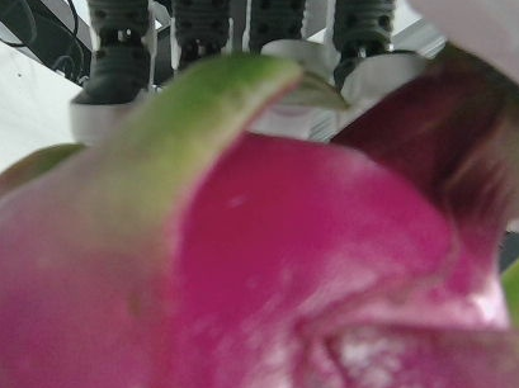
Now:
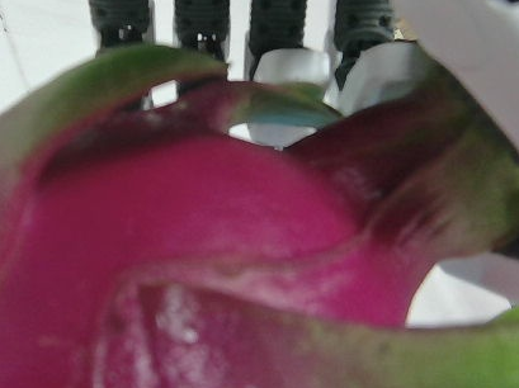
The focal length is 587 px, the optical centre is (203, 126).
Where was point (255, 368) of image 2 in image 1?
moved
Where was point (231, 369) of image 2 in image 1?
moved
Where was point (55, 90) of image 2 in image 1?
moved
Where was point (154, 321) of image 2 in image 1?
moved
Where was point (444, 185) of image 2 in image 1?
moved
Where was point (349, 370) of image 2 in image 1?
moved
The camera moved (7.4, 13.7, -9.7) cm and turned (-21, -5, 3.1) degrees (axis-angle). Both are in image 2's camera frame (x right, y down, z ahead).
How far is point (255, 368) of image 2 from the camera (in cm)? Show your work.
Match in image 1: it moved, so can't triangulate
Depth by eye ≈ 6.9 cm
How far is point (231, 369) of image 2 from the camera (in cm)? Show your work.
Match in image 1: it moved, so can't triangulate
Depth by eye ≈ 6.9 cm
